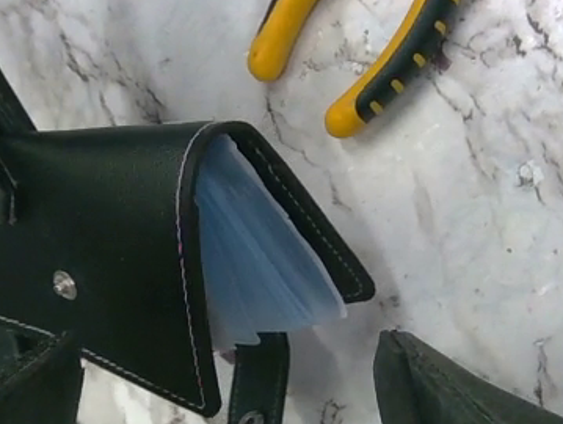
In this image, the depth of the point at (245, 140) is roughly 5.4in.
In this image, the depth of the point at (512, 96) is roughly 7.4in.
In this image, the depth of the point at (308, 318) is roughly 6.1in.
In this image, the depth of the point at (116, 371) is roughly 6.5in.
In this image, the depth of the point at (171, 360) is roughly 5.8in.
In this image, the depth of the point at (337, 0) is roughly 8.6in.
